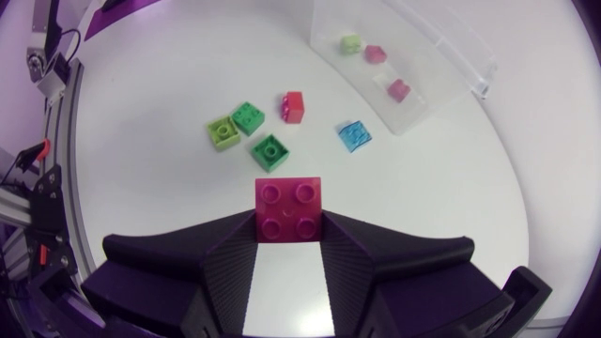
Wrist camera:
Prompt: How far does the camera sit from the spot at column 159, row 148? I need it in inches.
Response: It's roughly 9.6 in from the lens.

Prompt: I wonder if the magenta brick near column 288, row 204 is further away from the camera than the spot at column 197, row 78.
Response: no

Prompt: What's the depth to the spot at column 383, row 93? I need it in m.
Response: I'd say 0.278 m.

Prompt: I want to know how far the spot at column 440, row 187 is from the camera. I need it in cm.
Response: Its depth is about 28.6 cm.

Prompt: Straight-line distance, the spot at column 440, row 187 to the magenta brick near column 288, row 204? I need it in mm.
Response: The distance is about 308 mm.

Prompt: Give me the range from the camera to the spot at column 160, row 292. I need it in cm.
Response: 3.2 cm, roughly.

